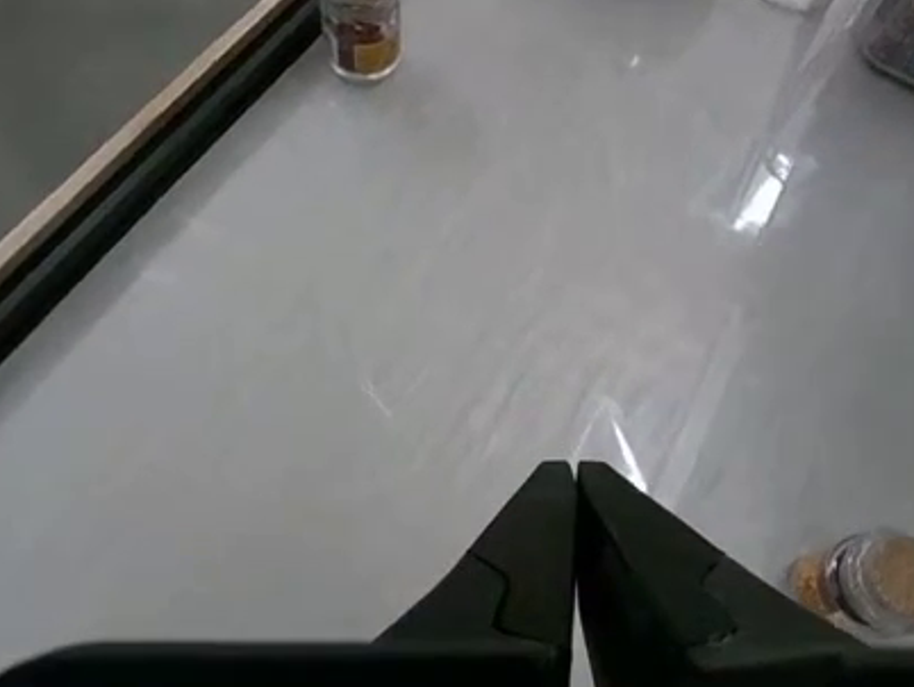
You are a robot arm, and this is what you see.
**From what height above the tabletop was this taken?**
31.8 cm

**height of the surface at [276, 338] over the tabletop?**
0.0 cm

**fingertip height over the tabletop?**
21.2 cm

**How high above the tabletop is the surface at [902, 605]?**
5.8 cm

